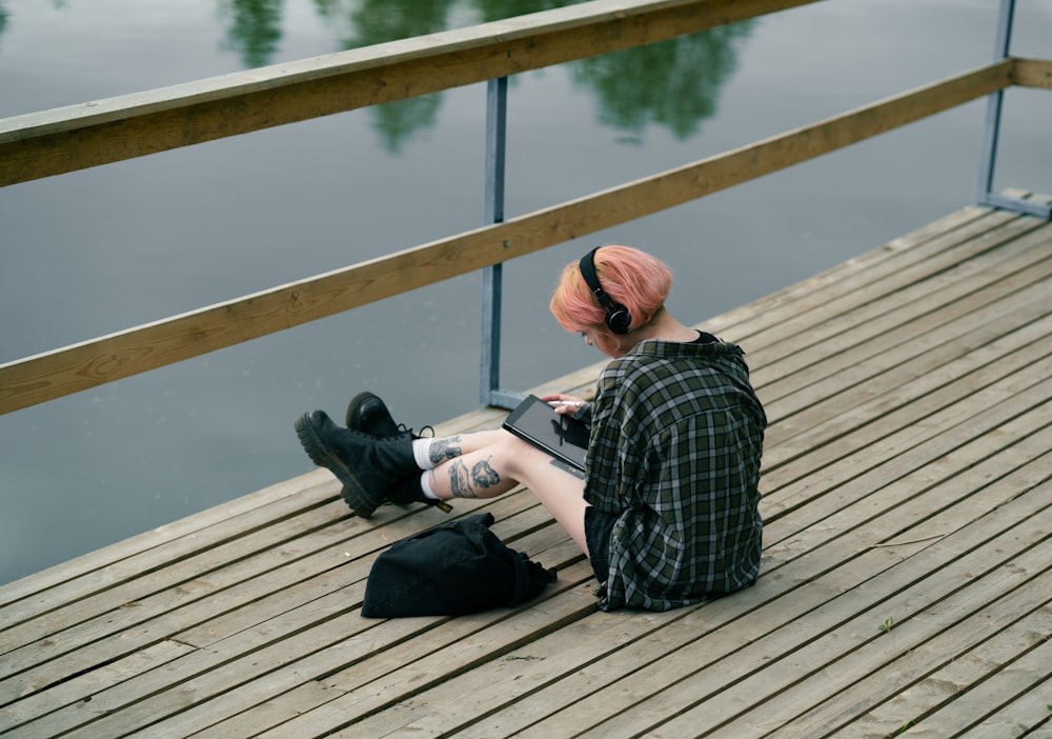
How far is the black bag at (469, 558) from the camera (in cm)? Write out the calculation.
Edge pixels: (361, 606), (555, 570)
True size ≈ 37.3 cm
Apparent size = √((555 − 361)² + (606 − 570)²) = 197 px
Focal length ≈ 2850 px
Depth = focal length × true size / apparent size = 2850 × 37.3 / 197 = 539.6 cm
